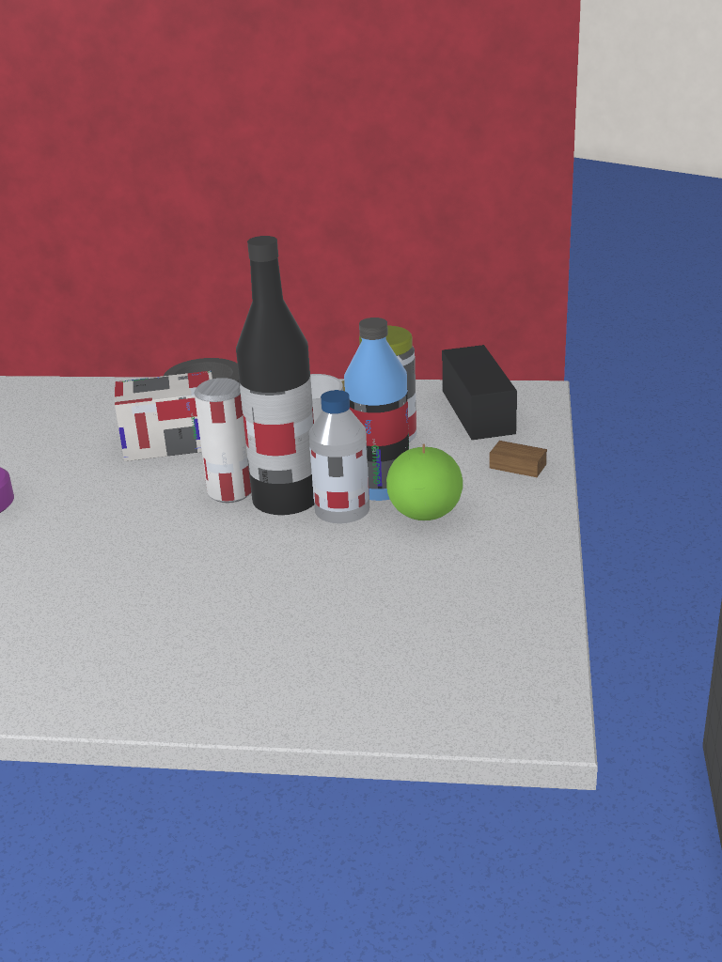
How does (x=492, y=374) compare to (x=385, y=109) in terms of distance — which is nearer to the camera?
(x=492, y=374)

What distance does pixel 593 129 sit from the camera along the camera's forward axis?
467.2 centimetres

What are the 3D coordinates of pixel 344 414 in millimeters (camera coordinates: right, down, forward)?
(-17, -69, 1249)

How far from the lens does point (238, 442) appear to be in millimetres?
1307

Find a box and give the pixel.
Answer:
(159, 415)

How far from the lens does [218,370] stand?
1.563 meters

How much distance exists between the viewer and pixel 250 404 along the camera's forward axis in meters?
1.256

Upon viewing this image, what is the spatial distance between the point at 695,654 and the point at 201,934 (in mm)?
969

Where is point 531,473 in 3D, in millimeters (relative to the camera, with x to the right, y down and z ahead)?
(194, -9, 1359)

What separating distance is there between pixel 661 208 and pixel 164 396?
3166 mm

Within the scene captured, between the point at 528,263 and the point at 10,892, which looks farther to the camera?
the point at 528,263

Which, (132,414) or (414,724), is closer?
(414,724)

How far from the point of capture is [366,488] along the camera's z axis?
129.3cm

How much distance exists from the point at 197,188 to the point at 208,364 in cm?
42.9

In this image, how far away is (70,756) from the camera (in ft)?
3.369

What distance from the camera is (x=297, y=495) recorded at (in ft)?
4.286

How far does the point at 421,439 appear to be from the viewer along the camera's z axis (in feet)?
4.762

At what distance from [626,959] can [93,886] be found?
0.738 meters

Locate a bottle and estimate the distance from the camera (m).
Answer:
(274, 391), 1.238 m
